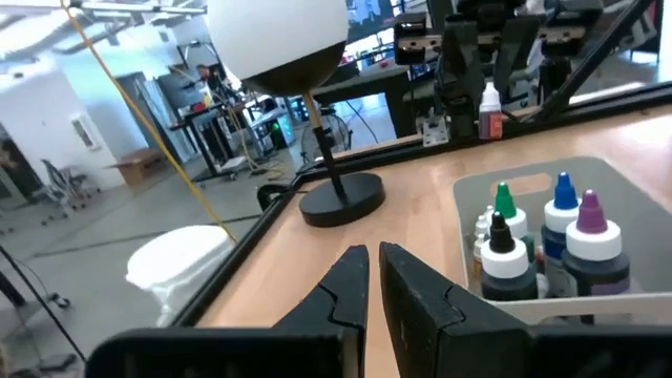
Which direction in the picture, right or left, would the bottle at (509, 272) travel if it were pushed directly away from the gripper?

Right.

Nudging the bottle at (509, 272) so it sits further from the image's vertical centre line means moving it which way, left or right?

Right.

